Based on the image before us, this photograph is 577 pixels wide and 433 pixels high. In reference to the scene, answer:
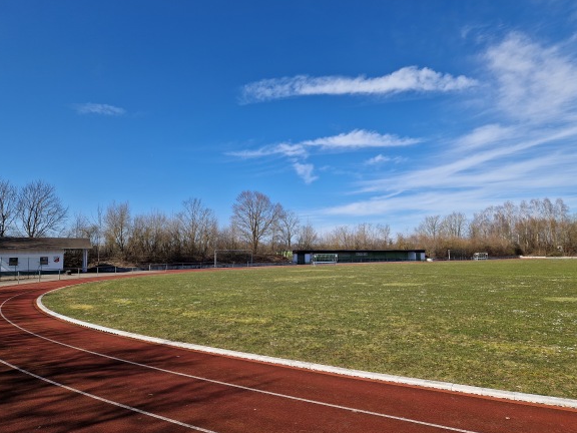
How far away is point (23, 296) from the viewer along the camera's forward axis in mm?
26891

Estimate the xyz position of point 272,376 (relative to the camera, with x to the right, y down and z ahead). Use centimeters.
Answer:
(-35, 362, 858)

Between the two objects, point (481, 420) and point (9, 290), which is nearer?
point (481, 420)

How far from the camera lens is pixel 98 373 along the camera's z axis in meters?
8.99

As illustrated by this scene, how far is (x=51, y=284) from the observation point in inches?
1433

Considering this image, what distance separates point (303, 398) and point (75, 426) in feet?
12.7

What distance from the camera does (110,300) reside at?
75.5 feet

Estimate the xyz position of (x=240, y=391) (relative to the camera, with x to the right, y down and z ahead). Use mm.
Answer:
(-963, 3537, 7659)

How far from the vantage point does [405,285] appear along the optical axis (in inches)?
1132

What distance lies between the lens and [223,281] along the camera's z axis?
36.3 m

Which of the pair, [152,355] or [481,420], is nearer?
[481,420]

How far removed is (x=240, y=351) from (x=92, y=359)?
4.00 m

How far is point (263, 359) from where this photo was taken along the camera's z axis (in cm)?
986

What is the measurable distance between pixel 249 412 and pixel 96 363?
5.45 meters

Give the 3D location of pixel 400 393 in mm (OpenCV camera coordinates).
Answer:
(2160, 3429, 7360)

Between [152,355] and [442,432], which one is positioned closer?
[442,432]

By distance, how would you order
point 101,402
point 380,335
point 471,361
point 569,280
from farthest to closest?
1. point 569,280
2. point 380,335
3. point 471,361
4. point 101,402

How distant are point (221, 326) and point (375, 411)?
862 cm

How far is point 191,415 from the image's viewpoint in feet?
21.3

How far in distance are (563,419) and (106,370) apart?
30.8ft

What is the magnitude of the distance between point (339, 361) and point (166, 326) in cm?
787

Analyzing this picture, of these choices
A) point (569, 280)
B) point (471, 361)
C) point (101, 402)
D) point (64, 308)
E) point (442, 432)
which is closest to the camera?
point (442, 432)

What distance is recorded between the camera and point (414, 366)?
8.87m
